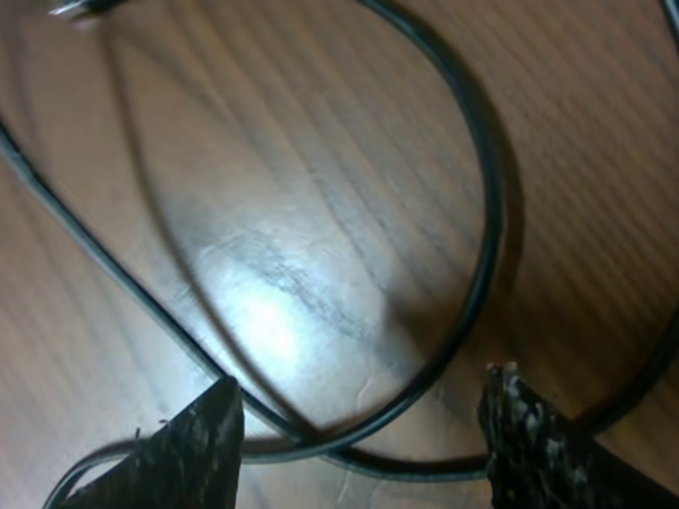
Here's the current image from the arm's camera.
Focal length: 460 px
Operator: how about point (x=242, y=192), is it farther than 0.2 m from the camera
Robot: no
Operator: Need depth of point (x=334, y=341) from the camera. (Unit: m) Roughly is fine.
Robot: 0.14 m
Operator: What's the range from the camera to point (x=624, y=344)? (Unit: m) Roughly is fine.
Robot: 0.12 m
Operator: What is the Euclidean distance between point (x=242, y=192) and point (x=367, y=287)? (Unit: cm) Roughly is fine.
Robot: 5 cm
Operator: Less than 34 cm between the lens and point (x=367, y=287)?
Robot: yes
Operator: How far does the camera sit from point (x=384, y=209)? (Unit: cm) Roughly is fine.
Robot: 14 cm
